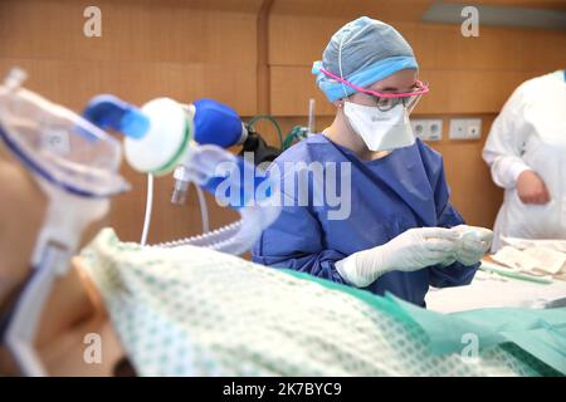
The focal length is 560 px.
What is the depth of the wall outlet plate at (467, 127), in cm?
286.5
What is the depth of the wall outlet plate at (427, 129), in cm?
273.5
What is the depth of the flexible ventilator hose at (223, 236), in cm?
93.3
